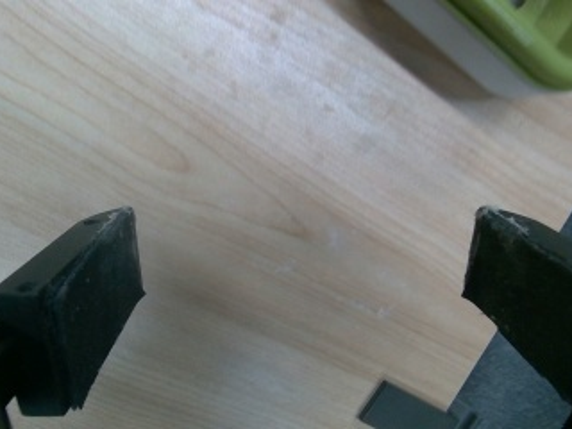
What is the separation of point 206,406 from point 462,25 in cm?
15.8

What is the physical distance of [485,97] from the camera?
149 millimetres

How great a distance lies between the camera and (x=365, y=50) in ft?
0.448

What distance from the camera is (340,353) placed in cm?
15.8

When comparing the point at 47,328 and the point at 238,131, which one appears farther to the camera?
the point at 238,131

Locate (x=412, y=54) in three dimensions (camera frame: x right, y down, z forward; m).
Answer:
(0.045, -0.058, 0.140)

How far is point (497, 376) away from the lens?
3.377ft

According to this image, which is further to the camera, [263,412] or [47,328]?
[263,412]

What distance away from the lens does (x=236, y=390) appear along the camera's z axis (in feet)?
0.499

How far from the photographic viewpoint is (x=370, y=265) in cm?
15.3

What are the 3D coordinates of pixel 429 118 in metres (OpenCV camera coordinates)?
(0.054, -0.036, 0.146)

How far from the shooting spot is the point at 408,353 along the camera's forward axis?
165mm

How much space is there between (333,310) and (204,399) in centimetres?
6.1

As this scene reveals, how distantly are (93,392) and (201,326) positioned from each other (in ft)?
0.150

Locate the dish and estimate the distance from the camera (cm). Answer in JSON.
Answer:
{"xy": [563, 34], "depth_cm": 13.2}

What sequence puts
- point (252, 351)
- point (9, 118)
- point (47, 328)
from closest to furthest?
point (47, 328) → point (9, 118) → point (252, 351)

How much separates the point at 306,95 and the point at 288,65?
0.012 m

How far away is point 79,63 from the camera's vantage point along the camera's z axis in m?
0.120
